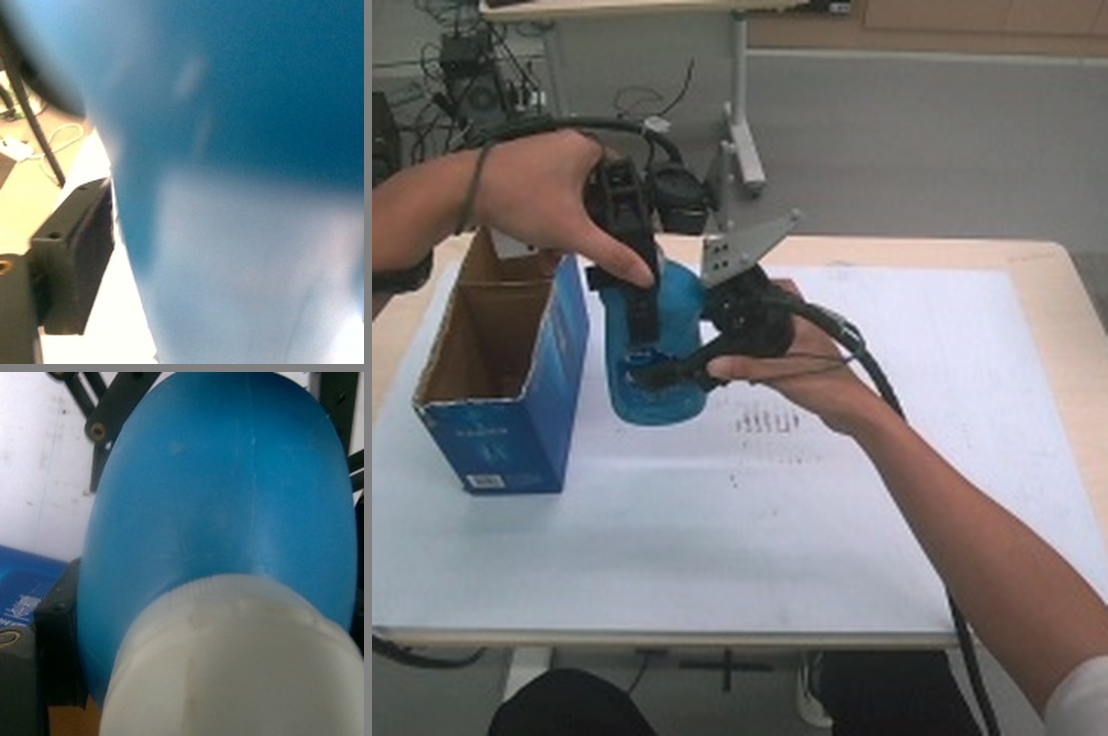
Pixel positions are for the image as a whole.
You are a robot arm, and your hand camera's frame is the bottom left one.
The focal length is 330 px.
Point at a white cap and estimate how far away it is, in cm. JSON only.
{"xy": [249, 668], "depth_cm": 5.5}
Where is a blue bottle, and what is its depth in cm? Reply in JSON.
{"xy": [219, 495], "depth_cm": 7.7}
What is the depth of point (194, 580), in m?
0.074
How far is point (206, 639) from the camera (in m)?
0.058
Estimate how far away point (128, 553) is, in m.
0.082
